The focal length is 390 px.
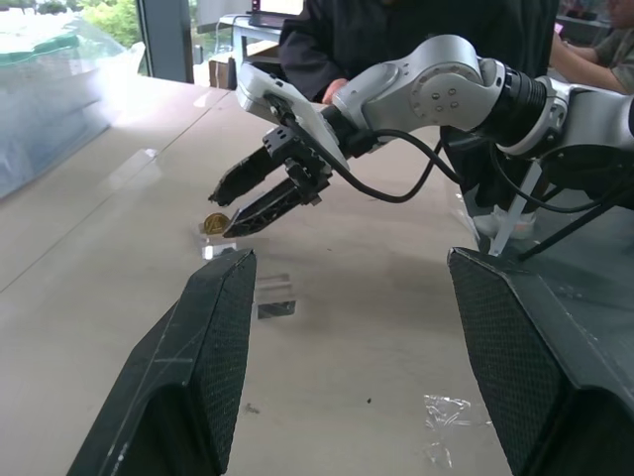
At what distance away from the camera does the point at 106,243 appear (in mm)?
339

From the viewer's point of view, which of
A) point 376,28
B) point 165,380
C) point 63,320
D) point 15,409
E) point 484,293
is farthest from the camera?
point 376,28

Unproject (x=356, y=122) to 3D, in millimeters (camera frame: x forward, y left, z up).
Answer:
(303, -34, 92)

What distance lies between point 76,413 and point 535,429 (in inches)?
9.30

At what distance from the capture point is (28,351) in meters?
0.25

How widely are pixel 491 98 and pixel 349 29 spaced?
0.64 m

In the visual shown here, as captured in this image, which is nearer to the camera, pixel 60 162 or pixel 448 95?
pixel 448 95

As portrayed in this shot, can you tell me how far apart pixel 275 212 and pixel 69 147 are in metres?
0.31

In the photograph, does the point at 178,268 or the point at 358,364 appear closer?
the point at 358,364

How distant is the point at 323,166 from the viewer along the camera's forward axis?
27.9 centimetres

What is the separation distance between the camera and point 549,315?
0.212 feet

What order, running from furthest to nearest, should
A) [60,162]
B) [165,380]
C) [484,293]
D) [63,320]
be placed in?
[60,162]
[63,320]
[484,293]
[165,380]

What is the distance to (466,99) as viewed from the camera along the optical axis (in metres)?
0.29

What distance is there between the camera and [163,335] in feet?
0.21

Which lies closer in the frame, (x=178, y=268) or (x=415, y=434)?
(x=415, y=434)

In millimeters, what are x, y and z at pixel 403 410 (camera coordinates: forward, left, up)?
(239, -56, -103)

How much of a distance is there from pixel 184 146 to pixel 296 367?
351mm

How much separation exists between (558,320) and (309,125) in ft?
0.75

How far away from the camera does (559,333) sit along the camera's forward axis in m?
0.06

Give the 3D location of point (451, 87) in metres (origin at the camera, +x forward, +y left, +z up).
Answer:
(0.281, -0.100, 0.111)

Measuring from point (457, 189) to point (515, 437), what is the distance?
0.43 metres

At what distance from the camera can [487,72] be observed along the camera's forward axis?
0.955 feet

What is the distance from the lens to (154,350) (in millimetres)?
63
